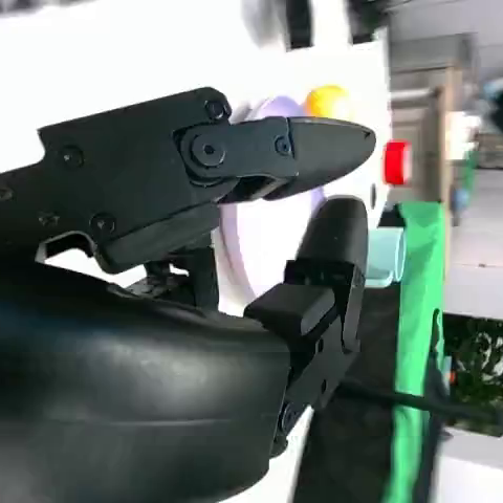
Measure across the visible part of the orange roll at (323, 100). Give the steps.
Physical span ≈ 5.4 cm
Edge pixels: (306, 98), (352, 104)
Apparent span = sqrt((352 - 306)^2 + (104 - 98)^2) = 46 px
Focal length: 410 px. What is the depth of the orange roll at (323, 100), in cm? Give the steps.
Distance from the camera = focal length * physical span / apparent span = 410 * 5.4 / 46 = 48.1 cm
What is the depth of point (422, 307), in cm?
99.2
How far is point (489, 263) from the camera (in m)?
2.511
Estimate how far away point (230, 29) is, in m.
0.320
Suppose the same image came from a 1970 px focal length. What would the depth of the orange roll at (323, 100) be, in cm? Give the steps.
Distance from the camera = focal length * physical span / apparent span = 1970 * 5.4 / 46 = 231.3 cm
